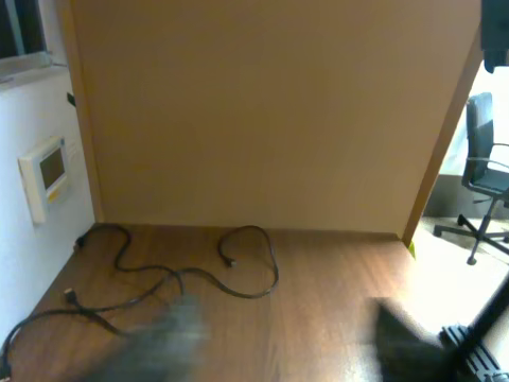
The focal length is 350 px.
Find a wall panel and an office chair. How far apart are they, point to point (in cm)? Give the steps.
Wall panel: at (265, 106), depth ≈ 78.4 cm
Office chair: at (494, 186), depth ≈ 237.6 cm
Offset across the image ≈ 149.4 cm
Depth offset = 237.6 - 78.4 = 159.2 cm
Straight-line distance = √(offset across the image² + depth offset²) = √(149.4² + 159.2²) = 218.3 cm
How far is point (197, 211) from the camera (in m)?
0.894
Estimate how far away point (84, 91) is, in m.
0.736
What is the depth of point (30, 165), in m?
0.552
